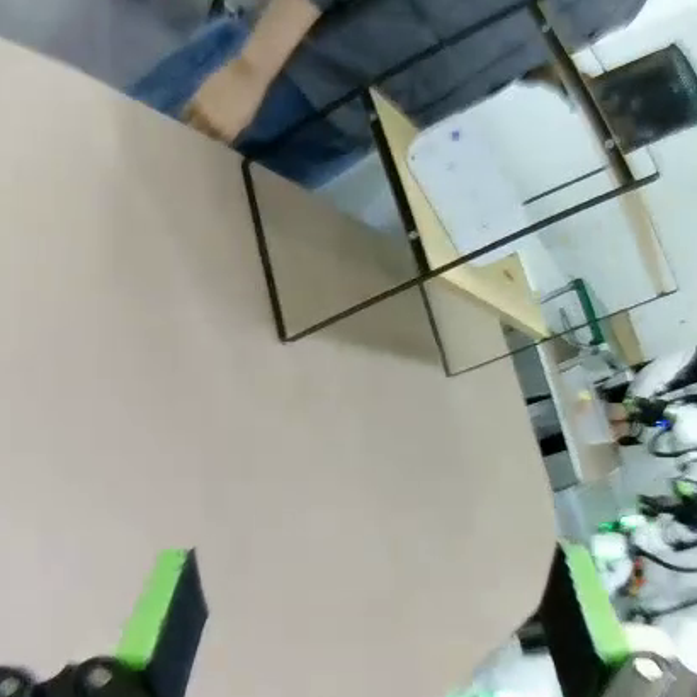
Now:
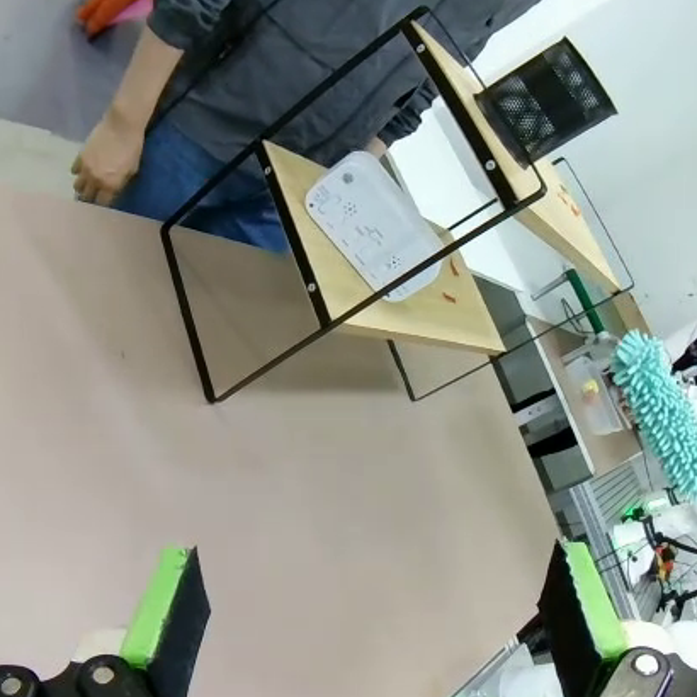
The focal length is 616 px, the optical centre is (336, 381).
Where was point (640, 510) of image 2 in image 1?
[617, 523]
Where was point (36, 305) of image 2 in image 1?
[125, 210]
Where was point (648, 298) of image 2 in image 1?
[644, 320]
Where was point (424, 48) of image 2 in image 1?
[548, 28]
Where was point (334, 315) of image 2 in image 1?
[433, 265]
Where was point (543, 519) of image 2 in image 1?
[545, 517]
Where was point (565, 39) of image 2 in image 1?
[673, 46]
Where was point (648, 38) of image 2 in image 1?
hidden
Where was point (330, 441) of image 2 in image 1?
[381, 401]
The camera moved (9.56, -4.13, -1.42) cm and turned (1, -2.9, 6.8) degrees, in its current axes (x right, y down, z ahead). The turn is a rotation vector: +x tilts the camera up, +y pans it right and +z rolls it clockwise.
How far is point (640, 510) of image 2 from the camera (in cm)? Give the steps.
Match in image 1: (617, 523)
Lens distortion: too large to triangulate
Estimated depth ≈ 206.8 cm
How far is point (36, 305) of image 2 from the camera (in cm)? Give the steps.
Match in image 1: (125, 210)
Lens distortion: too large to triangulate
Estimated depth ≈ 47.1 cm
